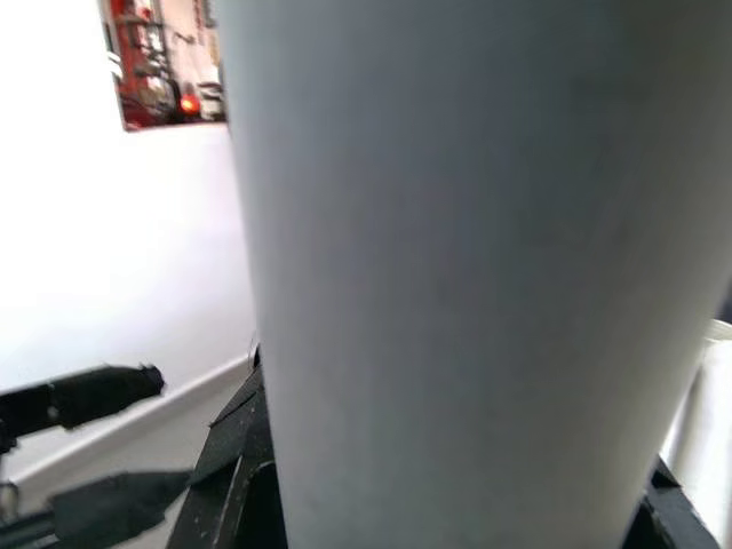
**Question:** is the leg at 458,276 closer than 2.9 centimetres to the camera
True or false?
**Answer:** False

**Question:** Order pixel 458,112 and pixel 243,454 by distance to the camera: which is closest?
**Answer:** Pixel 458,112

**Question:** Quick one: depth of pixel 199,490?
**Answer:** 6.3 centimetres

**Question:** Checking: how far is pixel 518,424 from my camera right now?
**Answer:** 5.2 centimetres

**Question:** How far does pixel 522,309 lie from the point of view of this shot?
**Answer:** 4.8 centimetres

